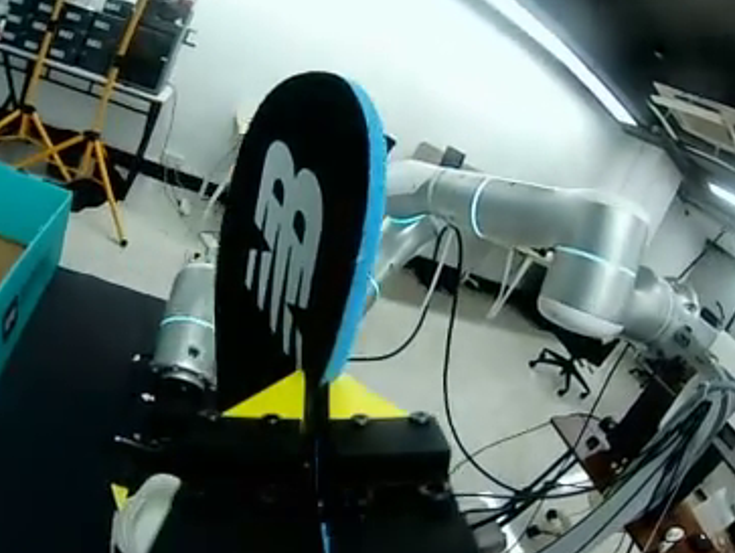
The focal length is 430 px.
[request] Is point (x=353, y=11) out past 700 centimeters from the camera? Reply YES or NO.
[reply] NO
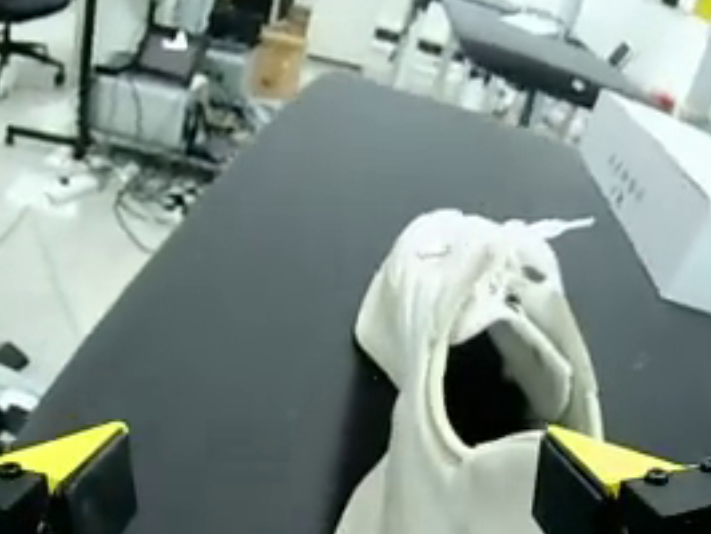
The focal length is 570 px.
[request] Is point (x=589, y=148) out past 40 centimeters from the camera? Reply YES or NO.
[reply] YES
